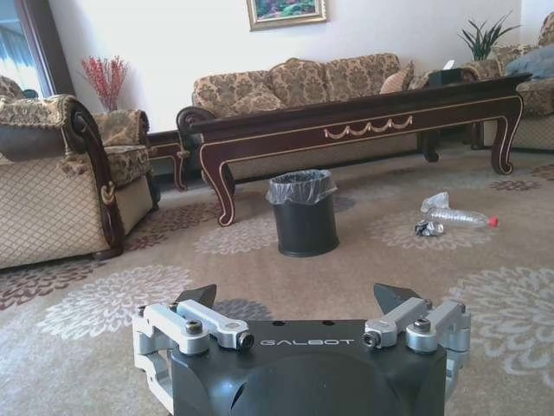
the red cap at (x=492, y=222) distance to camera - 113.0 centimeters
